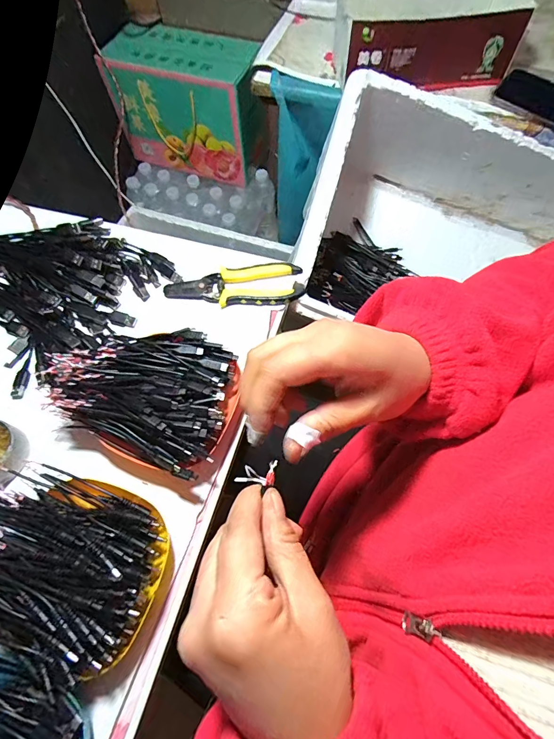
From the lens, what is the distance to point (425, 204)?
71.3cm

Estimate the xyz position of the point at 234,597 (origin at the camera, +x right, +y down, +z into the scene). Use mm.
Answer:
(-18, 96, 158)

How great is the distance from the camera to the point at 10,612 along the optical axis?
0.288 m

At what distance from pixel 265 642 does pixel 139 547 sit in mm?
200

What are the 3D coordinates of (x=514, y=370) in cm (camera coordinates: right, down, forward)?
(16.2, 0.1, 25.6)

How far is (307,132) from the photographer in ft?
2.187

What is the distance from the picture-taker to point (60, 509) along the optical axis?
333 millimetres

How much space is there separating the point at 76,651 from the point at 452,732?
256mm

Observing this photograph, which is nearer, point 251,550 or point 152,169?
point 251,550

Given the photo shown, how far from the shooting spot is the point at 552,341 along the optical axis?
0.801ft

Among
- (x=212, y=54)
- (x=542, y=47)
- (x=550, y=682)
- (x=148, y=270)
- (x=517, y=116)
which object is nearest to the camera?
(x=550, y=682)

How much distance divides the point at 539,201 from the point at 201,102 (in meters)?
0.668

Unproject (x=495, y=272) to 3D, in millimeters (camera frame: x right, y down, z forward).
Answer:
(179, -80, 307)

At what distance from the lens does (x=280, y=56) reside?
24.50 inches

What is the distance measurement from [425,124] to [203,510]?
1.951 feet

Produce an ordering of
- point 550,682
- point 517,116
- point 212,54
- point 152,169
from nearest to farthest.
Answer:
point 550,682 < point 517,116 < point 212,54 < point 152,169

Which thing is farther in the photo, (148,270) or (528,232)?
(528,232)

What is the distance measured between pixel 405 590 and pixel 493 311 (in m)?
0.187

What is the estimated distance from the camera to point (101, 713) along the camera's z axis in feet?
0.997

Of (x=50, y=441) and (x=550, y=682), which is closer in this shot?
(x=550, y=682)

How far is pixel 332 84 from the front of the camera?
60.9cm

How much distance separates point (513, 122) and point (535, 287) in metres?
0.440

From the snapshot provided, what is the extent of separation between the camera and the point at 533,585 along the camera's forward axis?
0.166 metres
